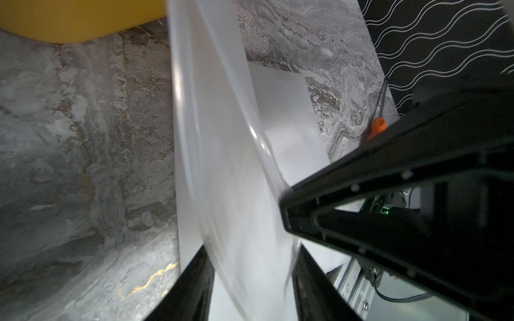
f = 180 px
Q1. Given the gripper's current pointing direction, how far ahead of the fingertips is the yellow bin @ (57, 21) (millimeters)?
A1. 60 mm

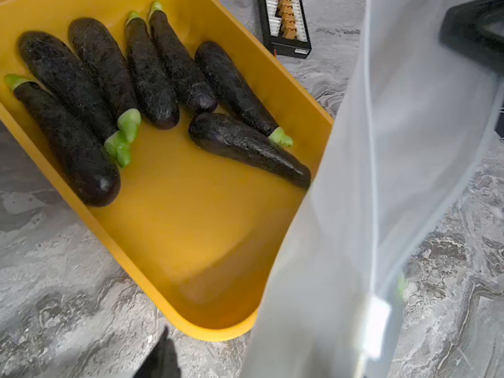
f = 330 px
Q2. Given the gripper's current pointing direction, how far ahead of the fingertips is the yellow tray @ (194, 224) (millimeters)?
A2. 217 mm

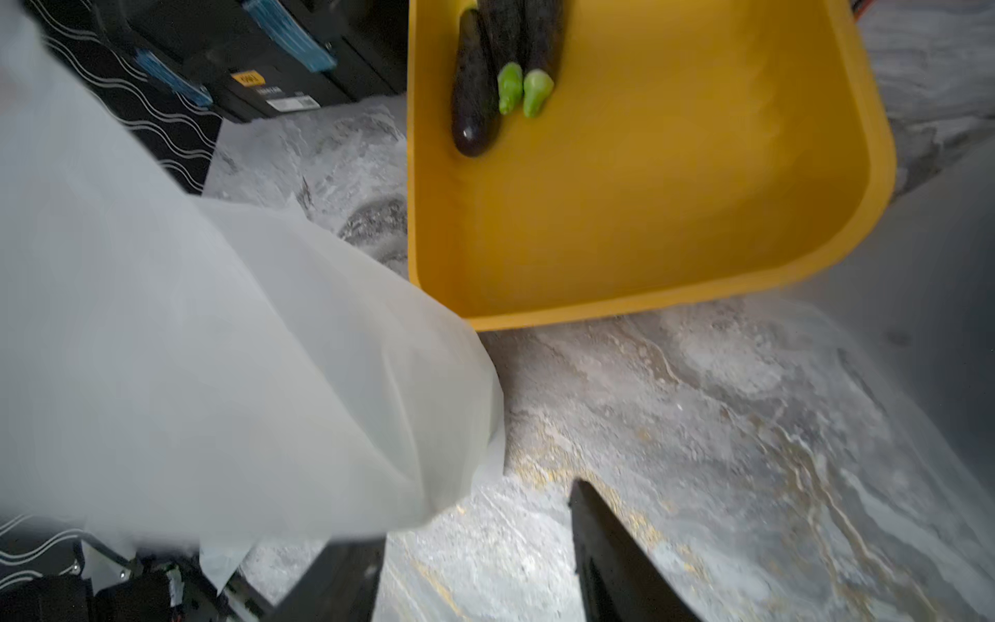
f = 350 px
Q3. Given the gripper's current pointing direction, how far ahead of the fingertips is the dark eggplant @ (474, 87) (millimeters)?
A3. 277 mm

